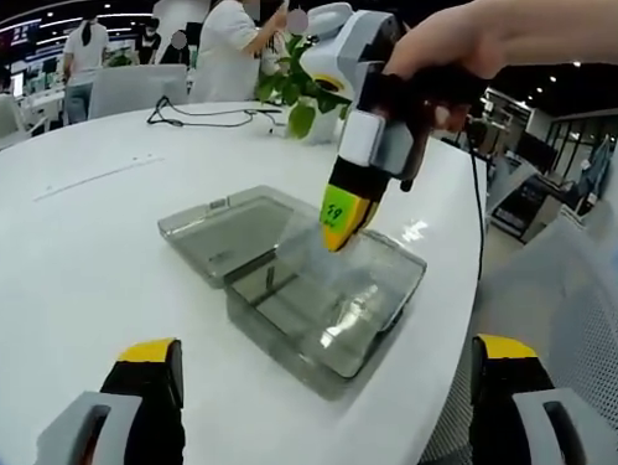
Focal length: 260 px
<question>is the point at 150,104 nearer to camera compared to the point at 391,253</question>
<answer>no</answer>
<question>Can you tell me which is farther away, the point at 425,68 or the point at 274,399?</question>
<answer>the point at 274,399</answer>
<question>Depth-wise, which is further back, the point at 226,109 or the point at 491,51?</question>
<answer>the point at 226,109</answer>
